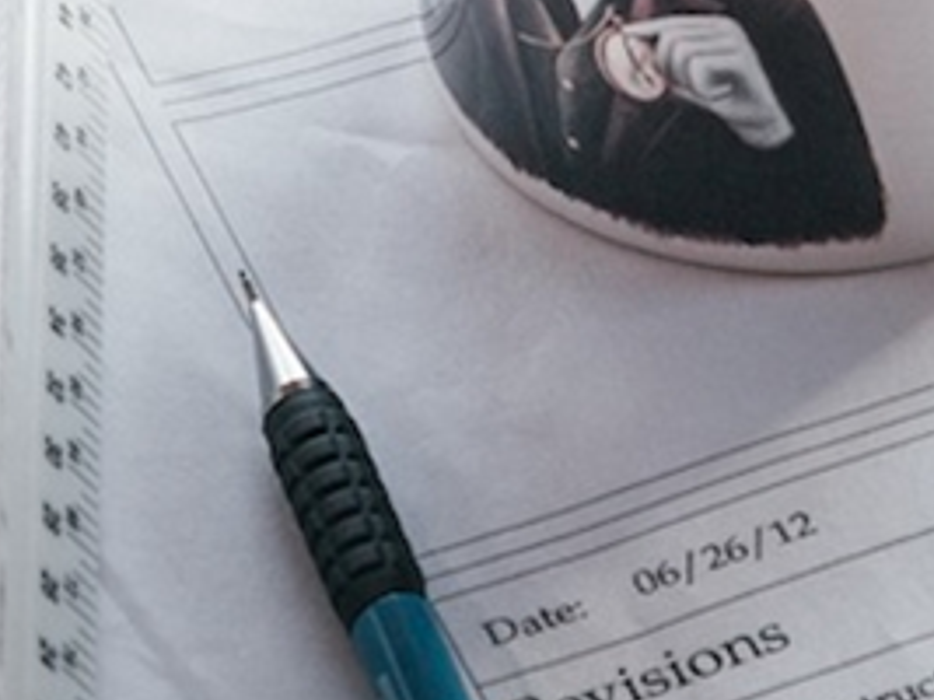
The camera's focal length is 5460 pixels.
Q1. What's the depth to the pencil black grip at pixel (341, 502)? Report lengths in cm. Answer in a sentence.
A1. The camera is separated from the pencil black grip at pixel (341, 502) by 55.2 centimeters.

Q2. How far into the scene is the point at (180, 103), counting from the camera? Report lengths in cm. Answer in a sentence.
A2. From where the picture was taken, the point at (180, 103) is about 60.1 centimeters away.

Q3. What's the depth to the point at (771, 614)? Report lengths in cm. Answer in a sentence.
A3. The depth at the point at (771, 614) is 55.3 centimeters.

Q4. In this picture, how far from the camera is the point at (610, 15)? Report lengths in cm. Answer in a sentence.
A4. Seen from the camera, the point at (610, 15) lies at a depth of 55.5 centimeters.

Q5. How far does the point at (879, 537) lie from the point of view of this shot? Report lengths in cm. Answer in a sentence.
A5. Along the camera's viewing axis, the point at (879, 537) is 55.9 centimeters out.

